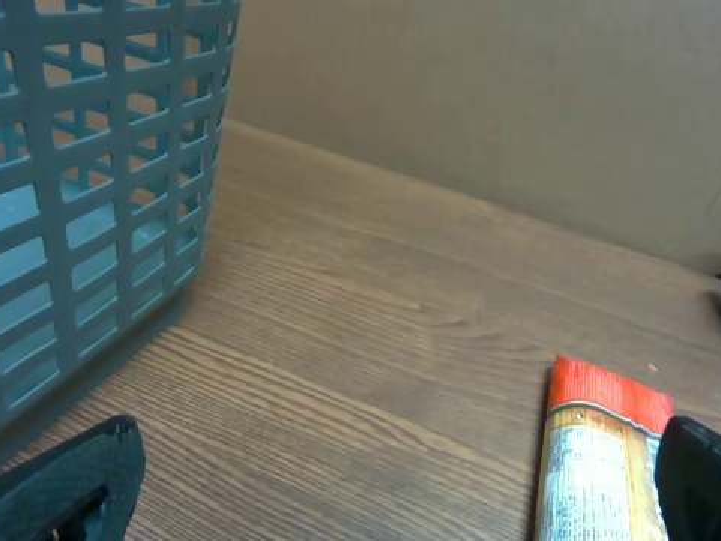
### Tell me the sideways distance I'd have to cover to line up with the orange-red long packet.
117mm right.

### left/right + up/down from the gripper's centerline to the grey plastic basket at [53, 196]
126mm left; 18mm up.

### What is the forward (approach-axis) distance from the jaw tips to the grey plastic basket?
104mm.

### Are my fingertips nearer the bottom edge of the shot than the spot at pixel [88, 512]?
No.

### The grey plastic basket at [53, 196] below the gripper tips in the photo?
No.

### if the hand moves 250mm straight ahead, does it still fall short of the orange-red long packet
No.

